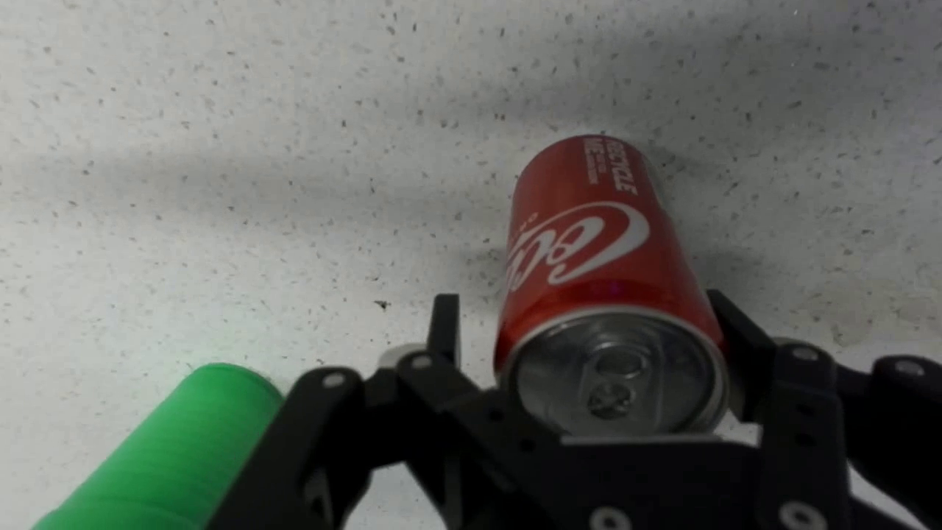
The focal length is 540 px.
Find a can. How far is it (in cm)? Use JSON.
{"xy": [609, 365], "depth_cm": 12.7}
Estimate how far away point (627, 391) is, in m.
0.131
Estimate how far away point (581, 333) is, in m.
0.121
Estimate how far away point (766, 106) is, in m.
0.183
